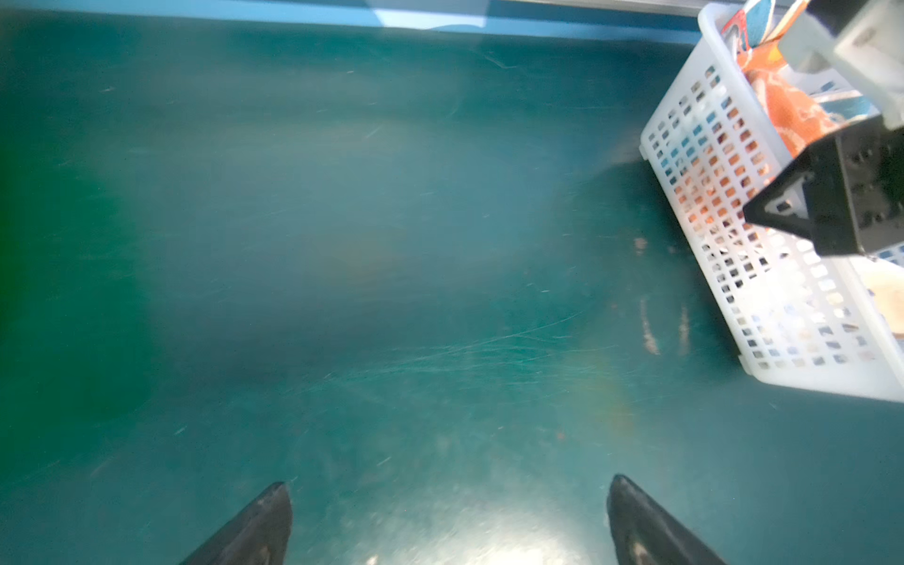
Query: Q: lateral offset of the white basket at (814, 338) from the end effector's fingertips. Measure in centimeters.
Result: right: 29.4 centimeters
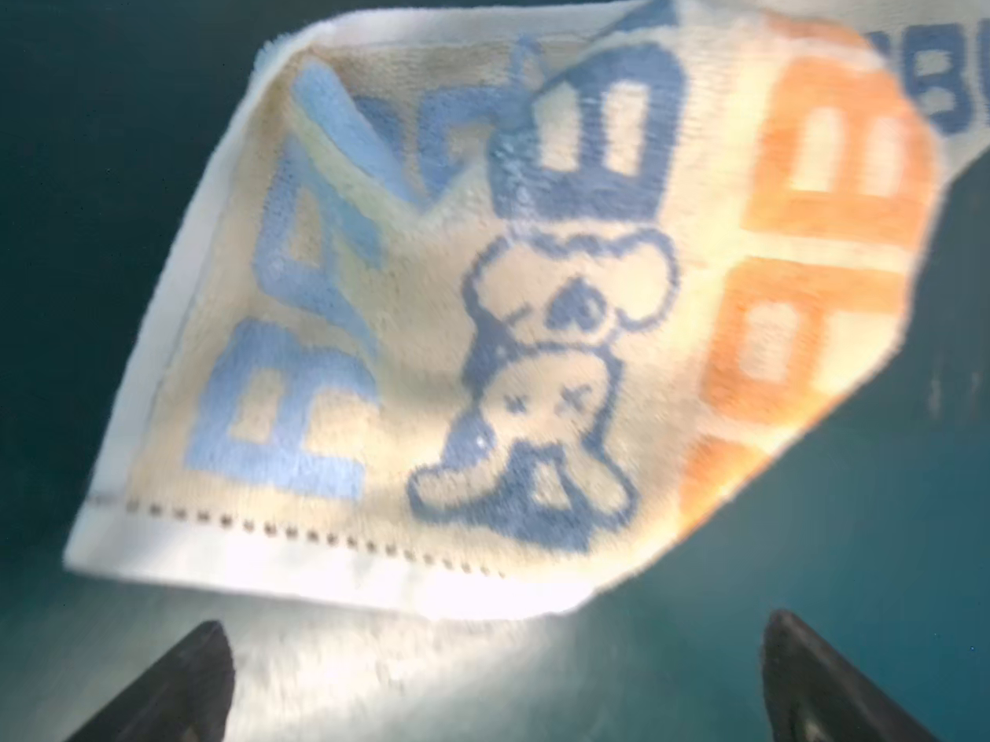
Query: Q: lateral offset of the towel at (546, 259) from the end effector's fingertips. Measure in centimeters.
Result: right: 1.4 centimeters
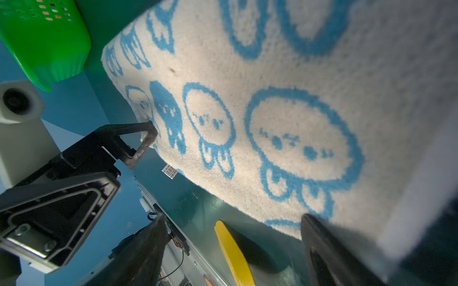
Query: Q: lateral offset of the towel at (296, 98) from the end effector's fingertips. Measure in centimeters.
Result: right: 3.0 centimeters
